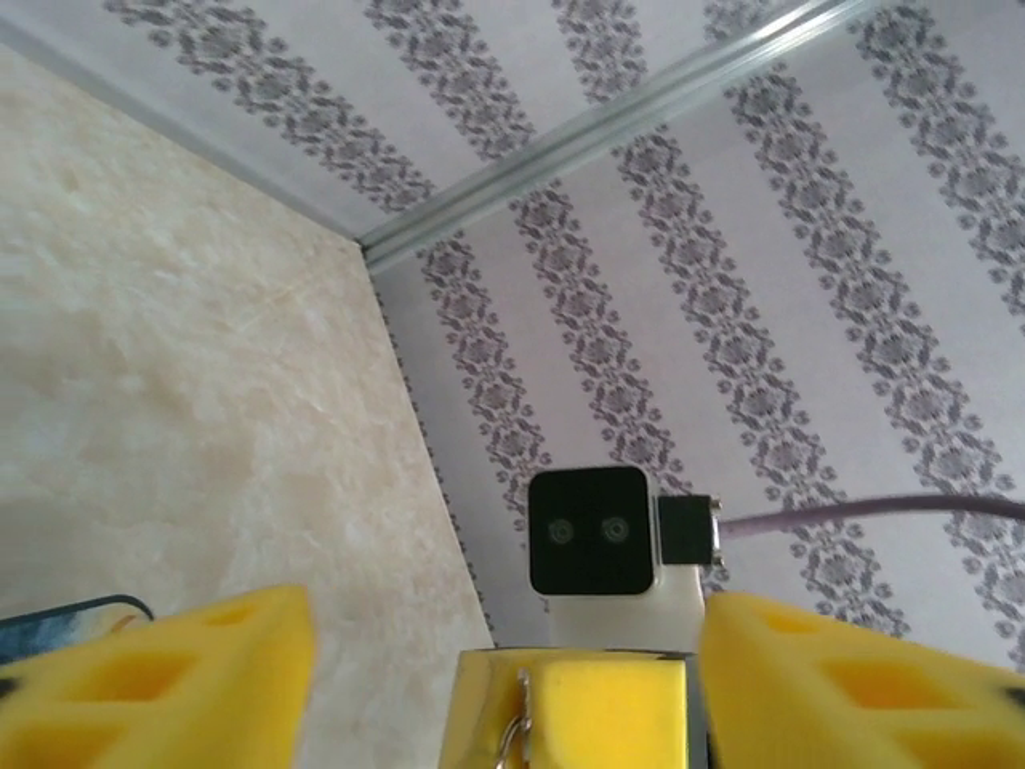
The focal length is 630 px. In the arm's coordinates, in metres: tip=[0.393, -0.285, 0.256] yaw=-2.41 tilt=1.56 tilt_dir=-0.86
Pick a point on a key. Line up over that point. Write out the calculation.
Key: at (516, 729)
Spot straight below the gripper: left of the image
Gap right in the image ~ 0.027 m
Gap up in the image ~ 0.003 m
Image right, in the arm's axes = (cos(yaw), sin(yaw)) = (cos(-2.41), sin(-2.41)) = (-0.744, -0.668)
Image up, in the arm's axes = (-sin(yaw), cos(yaw)) = (0.668, -0.744)
Move = gap right * image right + gap up * image up = 0.027 * (-0.744, -0.668) + 0.003 * (0.668, -0.744) = (-0.018, -0.020) m
New position = tip + move = (0.393, -0.285) + (-0.018, -0.020) = (0.375, -0.305) m
Length of the move = sqrt((-0.018)**2 + (-0.020)**2) = 0.027 m
Lined up already (within 0.02 m)? 0.027 >= 0.02, so no
